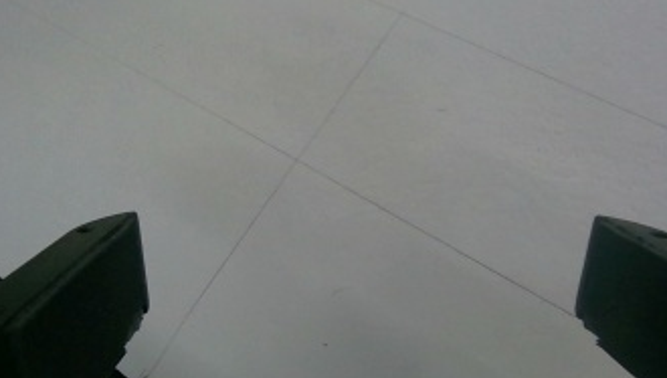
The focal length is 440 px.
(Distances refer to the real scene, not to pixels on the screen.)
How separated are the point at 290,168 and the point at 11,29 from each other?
0.17 meters

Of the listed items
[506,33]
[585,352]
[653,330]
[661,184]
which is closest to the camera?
[653,330]

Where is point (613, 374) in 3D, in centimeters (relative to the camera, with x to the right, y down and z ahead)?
(10.0, 6.6, 15.7)

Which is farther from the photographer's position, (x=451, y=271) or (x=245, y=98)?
(x=245, y=98)

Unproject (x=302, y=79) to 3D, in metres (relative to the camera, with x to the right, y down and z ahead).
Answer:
(-0.015, -0.051, 0.208)

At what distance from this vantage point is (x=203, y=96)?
208mm

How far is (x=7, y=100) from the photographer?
8.35 inches

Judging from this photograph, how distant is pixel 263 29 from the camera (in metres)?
0.22

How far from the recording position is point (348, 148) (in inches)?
7.65

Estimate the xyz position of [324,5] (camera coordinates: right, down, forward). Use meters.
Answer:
(-0.005, -0.092, 0.224)

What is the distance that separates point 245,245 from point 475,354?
98 mm

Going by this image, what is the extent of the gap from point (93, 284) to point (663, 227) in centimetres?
19.9

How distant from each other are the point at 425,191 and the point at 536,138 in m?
0.05

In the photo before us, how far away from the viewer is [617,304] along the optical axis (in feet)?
0.26

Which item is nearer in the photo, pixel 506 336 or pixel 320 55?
pixel 506 336

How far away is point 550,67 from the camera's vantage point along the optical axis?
20.4cm

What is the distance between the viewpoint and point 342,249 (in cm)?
17.8

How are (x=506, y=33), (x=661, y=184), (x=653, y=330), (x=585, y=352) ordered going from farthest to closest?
(x=506, y=33), (x=661, y=184), (x=585, y=352), (x=653, y=330)

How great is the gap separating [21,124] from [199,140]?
0.09m

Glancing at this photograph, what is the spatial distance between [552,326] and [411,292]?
0.174 feet

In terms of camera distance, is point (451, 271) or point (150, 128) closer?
point (451, 271)

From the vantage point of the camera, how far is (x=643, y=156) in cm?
18.6

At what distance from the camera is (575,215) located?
0.586ft
